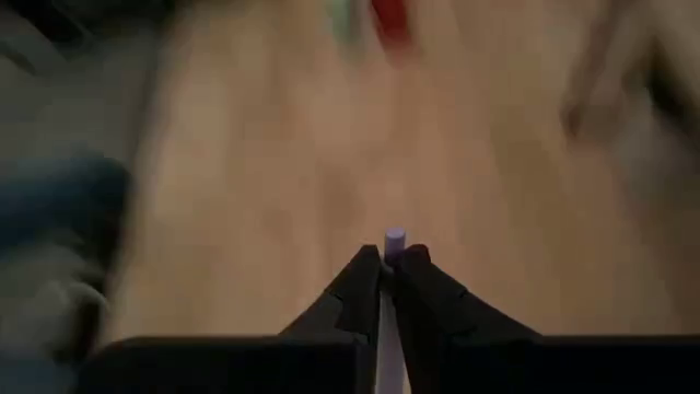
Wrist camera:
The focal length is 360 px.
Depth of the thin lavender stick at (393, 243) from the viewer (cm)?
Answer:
10.2
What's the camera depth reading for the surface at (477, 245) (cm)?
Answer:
28.1
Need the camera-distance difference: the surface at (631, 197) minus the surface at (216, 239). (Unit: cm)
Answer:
-8.3
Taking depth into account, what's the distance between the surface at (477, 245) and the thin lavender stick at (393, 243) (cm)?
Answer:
20.1
